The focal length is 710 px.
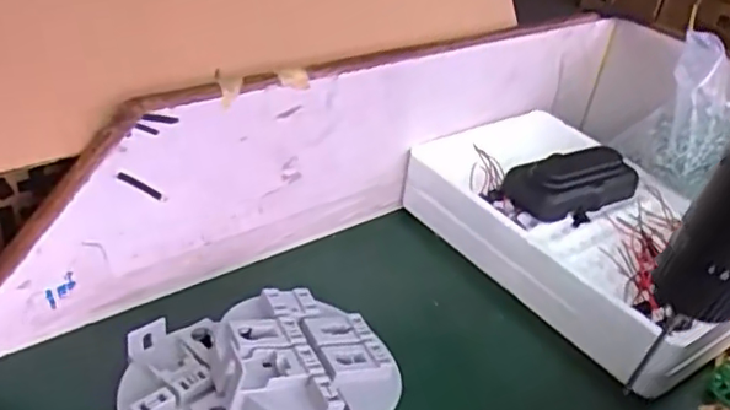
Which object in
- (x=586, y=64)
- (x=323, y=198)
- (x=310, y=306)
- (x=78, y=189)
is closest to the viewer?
(x=78, y=189)

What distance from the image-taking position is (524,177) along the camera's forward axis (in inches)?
19.93

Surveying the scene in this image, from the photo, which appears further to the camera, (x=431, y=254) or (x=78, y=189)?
(x=431, y=254)

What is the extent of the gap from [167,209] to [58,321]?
0.09 metres

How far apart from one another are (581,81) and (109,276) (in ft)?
1.49

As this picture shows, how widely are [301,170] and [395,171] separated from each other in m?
0.10

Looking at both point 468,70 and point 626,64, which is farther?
point 626,64

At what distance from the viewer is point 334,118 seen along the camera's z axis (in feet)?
1.54

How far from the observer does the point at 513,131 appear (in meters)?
0.59

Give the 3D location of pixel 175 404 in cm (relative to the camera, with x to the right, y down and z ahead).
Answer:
(-9.5, 10.0, 35.7)

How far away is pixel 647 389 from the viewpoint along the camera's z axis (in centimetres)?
41.3

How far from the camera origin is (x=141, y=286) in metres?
0.43

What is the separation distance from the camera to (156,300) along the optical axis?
1.441ft

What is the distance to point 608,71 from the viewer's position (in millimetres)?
667

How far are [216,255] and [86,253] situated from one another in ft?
0.30

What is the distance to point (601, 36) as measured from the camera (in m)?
0.64

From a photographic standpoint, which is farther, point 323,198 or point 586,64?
point 586,64

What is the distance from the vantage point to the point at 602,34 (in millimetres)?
641

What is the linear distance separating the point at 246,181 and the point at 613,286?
242 mm

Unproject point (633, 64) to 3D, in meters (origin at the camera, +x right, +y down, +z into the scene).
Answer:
(0.242, -0.127, 0.642)

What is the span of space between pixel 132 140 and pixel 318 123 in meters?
0.13

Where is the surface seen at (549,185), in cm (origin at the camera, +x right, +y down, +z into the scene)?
(13.1, -1.3, 50.4)

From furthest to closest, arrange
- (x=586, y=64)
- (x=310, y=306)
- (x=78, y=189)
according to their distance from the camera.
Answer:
(x=586, y=64) > (x=310, y=306) > (x=78, y=189)
